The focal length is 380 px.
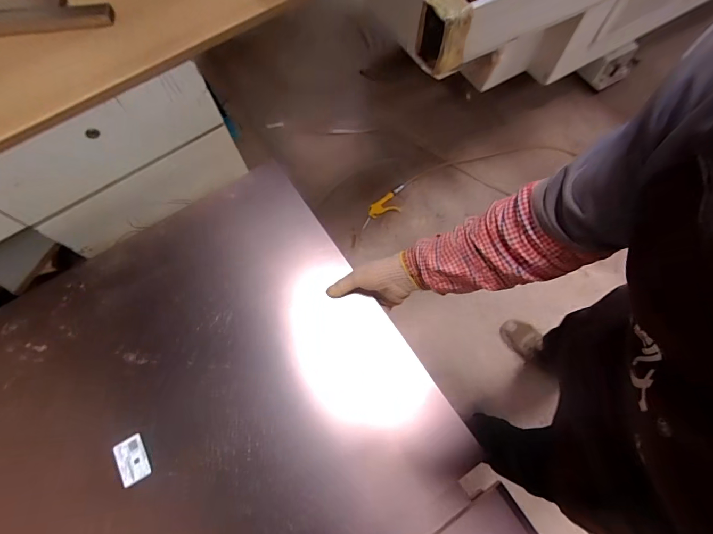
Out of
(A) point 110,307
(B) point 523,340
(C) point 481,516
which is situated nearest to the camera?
(C) point 481,516

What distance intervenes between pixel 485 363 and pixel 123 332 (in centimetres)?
103.4

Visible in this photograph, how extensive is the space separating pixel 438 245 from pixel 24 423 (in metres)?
0.674

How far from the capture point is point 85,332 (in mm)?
624

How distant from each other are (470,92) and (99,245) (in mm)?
1372

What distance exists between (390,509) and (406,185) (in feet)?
3.622

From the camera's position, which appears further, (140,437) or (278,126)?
(278,126)

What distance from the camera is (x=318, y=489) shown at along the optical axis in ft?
1.800

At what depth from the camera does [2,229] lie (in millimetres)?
640

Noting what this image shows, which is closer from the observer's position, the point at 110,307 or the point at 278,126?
the point at 110,307

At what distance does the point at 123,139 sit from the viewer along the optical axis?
645mm

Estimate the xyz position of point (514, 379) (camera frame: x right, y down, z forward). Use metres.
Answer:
(0.503, 0.358, 1.213)

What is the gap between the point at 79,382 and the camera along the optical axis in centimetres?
59.8

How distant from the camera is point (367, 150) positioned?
1.495 m

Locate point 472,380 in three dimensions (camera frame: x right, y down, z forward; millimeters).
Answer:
(374, 366, 1229)

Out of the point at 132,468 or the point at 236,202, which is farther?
the point at 236,202

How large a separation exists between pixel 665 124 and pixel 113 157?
2.465ft

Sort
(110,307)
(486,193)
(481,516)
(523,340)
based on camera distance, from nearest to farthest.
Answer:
(481,516), (110,307), (523,340), (486,193)

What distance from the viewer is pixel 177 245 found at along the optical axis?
681 mm

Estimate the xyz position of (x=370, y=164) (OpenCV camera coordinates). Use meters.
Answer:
(0.056, -0.402, 1.484)

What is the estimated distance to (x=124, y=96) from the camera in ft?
1.947

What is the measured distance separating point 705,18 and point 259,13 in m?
1.865

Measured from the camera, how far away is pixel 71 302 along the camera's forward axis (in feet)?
2.097
